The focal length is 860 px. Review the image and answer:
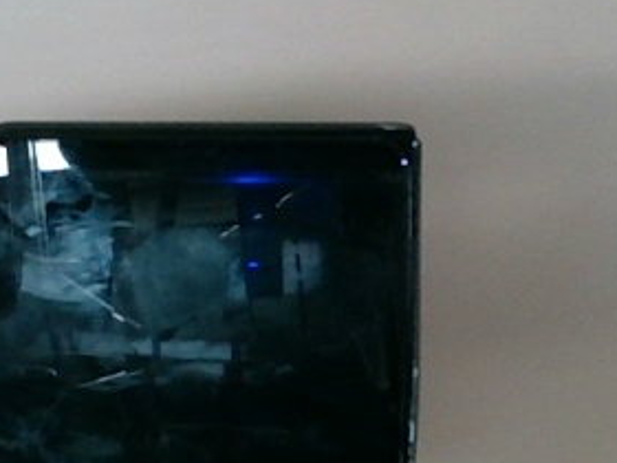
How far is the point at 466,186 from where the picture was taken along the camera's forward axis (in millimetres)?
266

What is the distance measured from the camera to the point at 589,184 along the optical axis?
10.70 inches

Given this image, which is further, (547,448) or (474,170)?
(547,448)

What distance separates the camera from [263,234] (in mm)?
133

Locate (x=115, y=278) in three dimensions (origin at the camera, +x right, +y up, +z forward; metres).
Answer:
(-0.030, -0.007, 0.132)

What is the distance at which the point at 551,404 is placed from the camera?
0.956ft

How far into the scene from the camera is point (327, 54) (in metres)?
0.248

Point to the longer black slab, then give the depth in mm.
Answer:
(192, 415), 135 mm

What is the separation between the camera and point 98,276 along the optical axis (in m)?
0.132

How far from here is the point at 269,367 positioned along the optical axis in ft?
0.444

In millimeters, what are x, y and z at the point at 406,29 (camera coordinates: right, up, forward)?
(28, 59, 250)

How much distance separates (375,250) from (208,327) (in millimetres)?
29

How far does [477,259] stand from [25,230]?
0.172m

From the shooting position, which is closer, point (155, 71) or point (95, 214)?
point (95, 214)

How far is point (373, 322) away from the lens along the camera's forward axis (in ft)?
0.445

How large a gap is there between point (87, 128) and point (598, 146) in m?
0.186

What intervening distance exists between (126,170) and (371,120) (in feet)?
0.447

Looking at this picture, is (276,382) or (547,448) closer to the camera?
(276,382)
